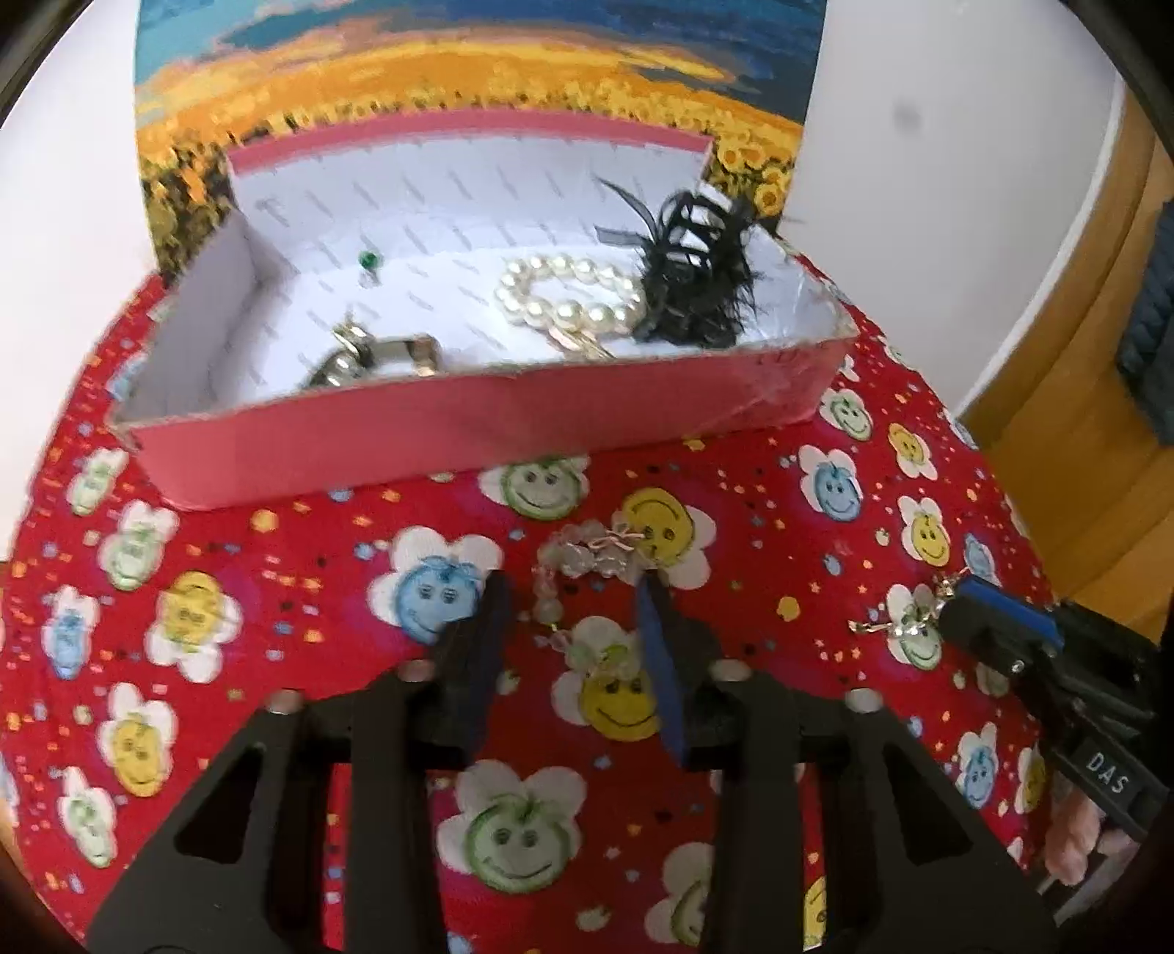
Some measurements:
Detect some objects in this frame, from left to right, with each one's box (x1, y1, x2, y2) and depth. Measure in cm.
1. pink cardboard box: [112, 110, 857, 509], 22.2 cm
2. white pearl bracelet: [494, 253, 646, 338], 19.6 cm
3. clear bead bracelet: [531, 514, 657, 627], 14.2 cm

